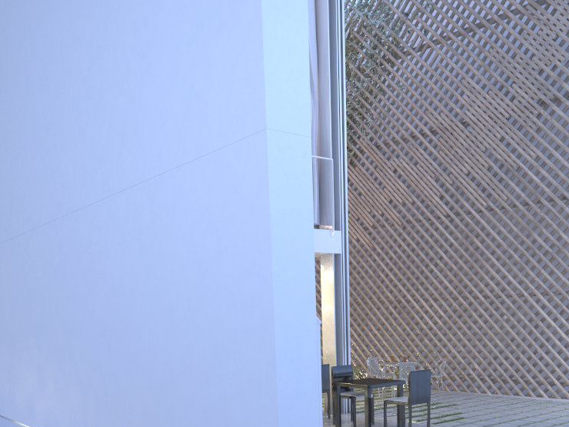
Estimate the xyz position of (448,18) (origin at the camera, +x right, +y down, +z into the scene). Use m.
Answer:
(1.49, -1.64, 6.60)

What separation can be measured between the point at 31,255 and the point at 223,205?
244cm

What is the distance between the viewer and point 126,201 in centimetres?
322

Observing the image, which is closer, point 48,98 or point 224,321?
point 224,321

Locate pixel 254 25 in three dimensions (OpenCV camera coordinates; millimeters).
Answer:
(-95, -570, 2409)

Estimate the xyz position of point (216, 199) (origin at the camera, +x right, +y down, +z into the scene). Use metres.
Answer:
(-0.26, -0.04, 2.56)

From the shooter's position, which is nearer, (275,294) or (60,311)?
(275,294)

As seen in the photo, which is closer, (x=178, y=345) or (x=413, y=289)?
(x=178, y=345)

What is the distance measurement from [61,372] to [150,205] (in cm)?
168

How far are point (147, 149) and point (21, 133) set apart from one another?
6.03 ft

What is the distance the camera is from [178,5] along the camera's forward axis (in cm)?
283

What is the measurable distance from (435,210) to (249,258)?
436cm

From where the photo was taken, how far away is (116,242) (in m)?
3.32

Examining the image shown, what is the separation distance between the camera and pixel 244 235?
240 cm

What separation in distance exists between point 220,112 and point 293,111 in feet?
1.01

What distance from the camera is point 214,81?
2603mm

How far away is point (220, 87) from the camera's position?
101 inches

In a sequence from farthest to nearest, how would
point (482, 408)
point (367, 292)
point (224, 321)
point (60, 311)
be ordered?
1. point (367, 292)
2. point (482, 408)
3. point (60, 311)
4. point (224, 321)

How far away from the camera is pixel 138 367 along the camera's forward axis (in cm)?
312

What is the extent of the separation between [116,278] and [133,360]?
426 millimetres

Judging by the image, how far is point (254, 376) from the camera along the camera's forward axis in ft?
7.55

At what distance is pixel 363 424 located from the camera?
14.0 ft

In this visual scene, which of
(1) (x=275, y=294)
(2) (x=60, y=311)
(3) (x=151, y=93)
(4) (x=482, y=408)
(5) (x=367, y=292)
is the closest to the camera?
(1) (x=275, y=294)
